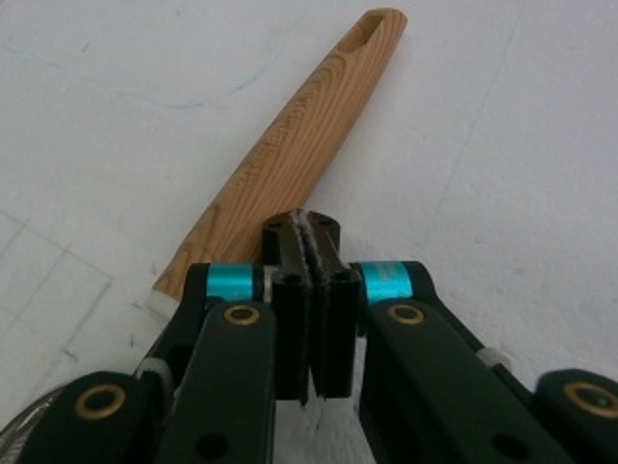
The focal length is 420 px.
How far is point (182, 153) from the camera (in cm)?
14.0
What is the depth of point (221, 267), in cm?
8.2
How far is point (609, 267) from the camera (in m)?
0.106
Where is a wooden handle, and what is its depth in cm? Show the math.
Pixel: (275, 178)
Edge pixels: (261, 139), (316, 181)
Size in the image = sqrt((316 - 261)^2 + (181 - 139)^2) = 69 px
Physical size: about 1.7 cm
Depth = focal length * physical size / size in the image = 420 * 1.7 / 69 = 10.3 cm
